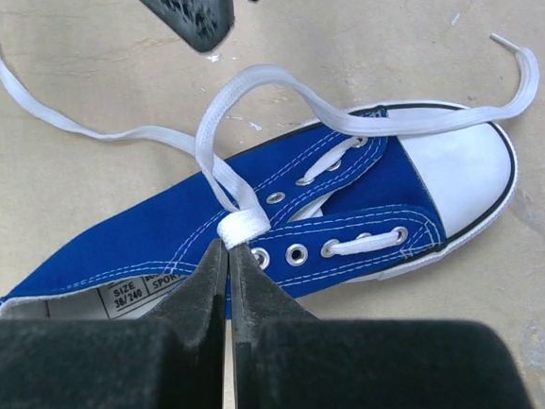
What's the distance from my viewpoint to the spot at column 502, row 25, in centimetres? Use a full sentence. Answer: The spot at column 502, row 25 appears at a camera distance of 26.1 cm.
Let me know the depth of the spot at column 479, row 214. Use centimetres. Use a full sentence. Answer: In this image, the depth of the spot at column 479, row 214 is roughly 20.1 cm.
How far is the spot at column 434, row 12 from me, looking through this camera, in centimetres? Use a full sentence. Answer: The spot at column 434, row 12 has a depth from the camera of 26.3 cm.
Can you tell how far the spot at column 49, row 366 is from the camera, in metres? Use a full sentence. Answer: The spot at column 49, row 366 lies at roughly 0.031 m from the camera.
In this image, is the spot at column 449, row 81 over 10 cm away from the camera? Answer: yes
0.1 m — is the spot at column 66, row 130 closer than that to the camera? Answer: no
